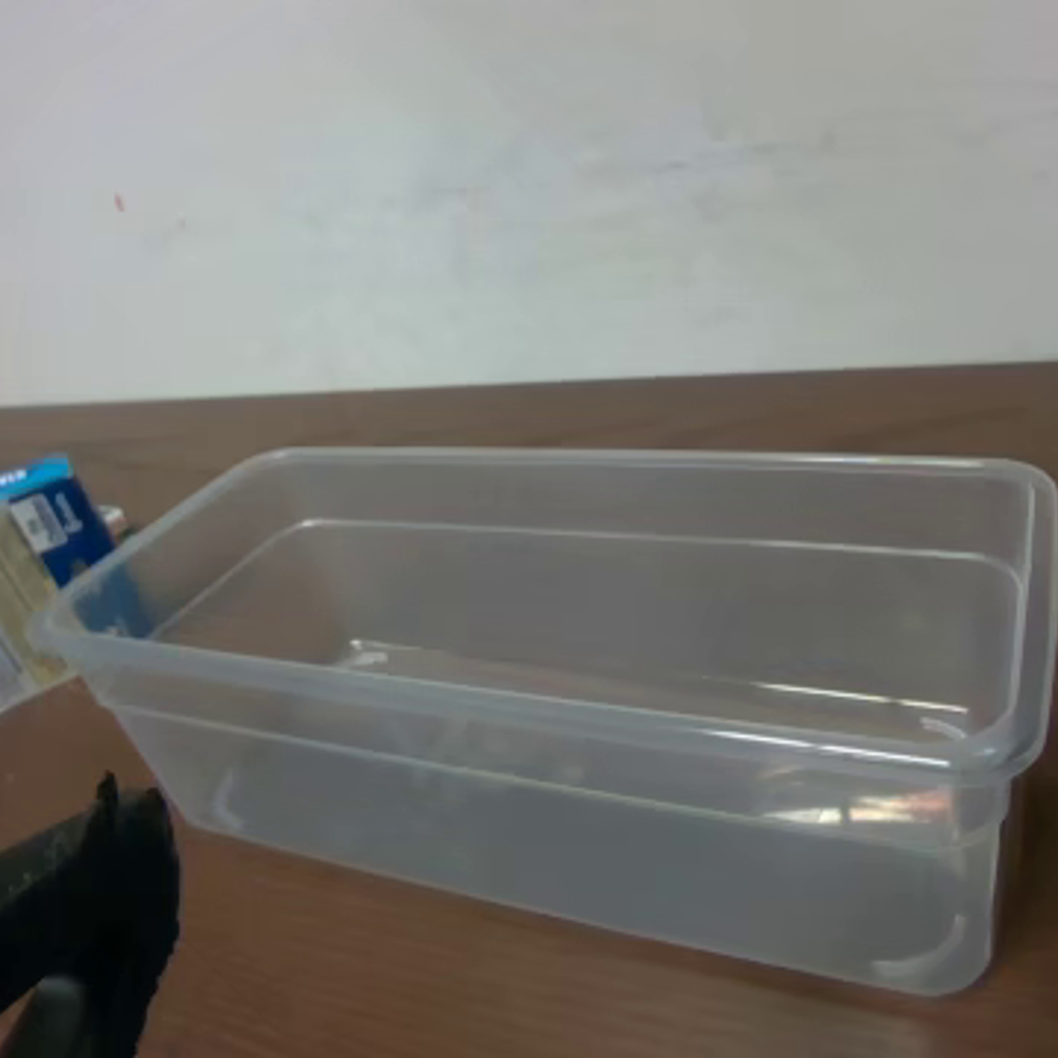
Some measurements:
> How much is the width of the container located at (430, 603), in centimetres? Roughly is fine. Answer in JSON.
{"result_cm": 15}
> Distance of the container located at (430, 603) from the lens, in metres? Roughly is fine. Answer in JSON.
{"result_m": 0.40}
